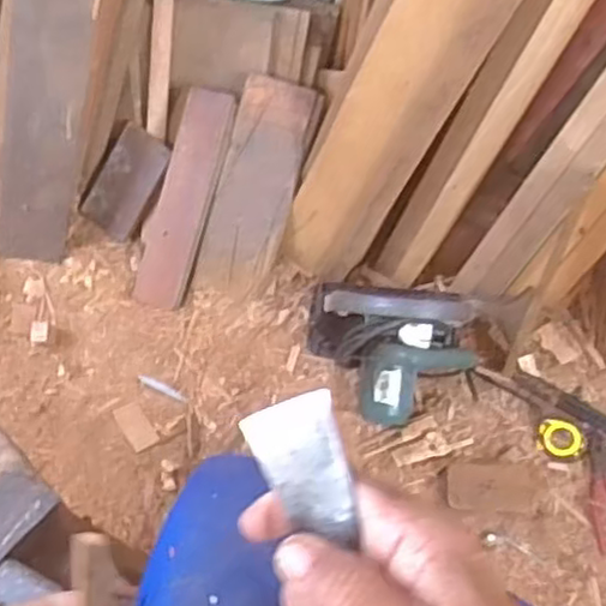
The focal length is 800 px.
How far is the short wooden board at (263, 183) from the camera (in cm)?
133.5
